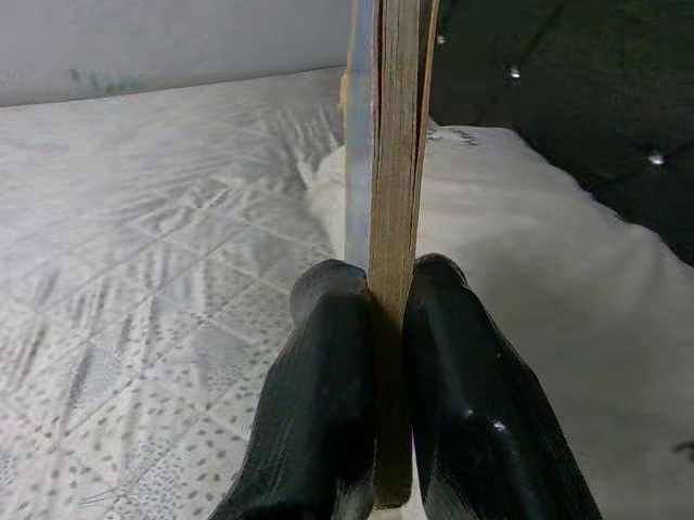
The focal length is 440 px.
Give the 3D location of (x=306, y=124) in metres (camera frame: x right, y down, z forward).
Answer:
(-0.097, -0.303, 1.020)

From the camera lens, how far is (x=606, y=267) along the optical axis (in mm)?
380

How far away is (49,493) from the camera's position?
0.41 meters

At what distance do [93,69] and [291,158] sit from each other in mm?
729

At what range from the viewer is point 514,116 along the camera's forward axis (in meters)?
0.72

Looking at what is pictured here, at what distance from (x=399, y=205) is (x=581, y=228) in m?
0.40

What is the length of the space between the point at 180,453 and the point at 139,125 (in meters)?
0.89

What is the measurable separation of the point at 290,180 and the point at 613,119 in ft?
1.74

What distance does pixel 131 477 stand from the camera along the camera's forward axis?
416mm

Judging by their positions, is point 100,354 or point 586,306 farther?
point 100,354

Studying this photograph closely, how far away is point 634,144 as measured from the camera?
517 millimetres

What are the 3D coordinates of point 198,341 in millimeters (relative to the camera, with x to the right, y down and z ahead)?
(-183, 107, 541)

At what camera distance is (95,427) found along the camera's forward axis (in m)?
0.46

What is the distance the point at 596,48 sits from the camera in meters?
0.54

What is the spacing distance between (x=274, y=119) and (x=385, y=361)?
1041mm

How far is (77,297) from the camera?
0.61m

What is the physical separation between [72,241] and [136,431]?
403 millimetres

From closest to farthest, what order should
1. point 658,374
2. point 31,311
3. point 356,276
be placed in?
point 356,276 → point 658,374 → point 31,311

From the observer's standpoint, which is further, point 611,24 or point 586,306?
point 611,24

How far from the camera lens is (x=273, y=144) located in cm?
95.3

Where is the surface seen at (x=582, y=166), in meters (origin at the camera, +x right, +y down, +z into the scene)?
(0.321, -0.121, 0.603)

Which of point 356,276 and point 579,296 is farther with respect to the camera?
point 579,296

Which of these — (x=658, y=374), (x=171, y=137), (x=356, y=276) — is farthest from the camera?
(x=171, y=137)
